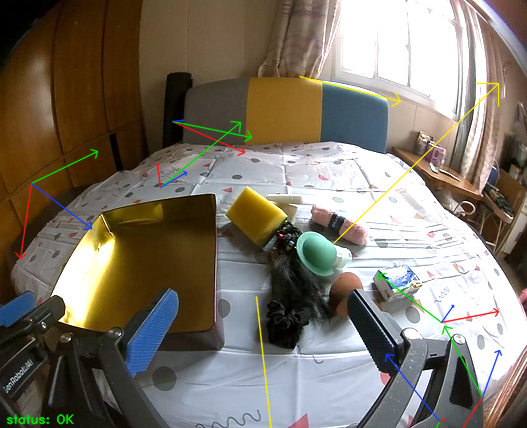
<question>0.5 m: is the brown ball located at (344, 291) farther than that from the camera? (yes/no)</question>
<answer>No</answer>
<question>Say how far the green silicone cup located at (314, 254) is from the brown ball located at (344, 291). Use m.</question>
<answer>0.070</answer>
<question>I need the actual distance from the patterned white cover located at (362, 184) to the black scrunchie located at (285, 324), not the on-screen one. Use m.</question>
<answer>0.498</answer>
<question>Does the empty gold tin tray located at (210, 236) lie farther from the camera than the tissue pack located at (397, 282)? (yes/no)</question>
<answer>Yes</answer>
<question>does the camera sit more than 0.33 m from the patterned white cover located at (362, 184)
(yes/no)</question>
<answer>Yes</answer>
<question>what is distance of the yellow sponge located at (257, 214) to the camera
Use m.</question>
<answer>0.335</answer>
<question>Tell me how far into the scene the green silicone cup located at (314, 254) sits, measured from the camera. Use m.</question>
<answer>0.276</answer>
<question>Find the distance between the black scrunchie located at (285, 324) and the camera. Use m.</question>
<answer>0.197</answer>
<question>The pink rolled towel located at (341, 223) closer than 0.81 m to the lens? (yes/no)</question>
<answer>Yes</answer>
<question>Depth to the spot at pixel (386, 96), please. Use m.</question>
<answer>0.935</answer>
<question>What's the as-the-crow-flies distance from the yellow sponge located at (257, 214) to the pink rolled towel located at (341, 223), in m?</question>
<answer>0.159</answer>
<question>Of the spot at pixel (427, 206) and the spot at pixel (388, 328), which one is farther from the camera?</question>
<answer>spot at pixel (427, 206)</answer>
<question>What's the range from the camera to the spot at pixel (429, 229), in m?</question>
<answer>0.390</answer>
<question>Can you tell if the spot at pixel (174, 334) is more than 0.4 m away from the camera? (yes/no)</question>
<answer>No</answer>
